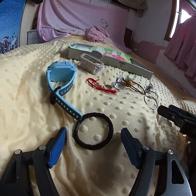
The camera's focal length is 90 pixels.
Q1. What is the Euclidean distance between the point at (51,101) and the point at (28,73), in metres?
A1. 0.08

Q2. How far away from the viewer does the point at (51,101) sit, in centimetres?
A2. 12

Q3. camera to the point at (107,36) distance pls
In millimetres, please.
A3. 1220

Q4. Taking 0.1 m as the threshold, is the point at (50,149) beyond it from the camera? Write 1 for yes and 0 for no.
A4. 0

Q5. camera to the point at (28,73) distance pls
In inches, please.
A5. 5

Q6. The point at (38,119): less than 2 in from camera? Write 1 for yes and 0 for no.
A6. 0

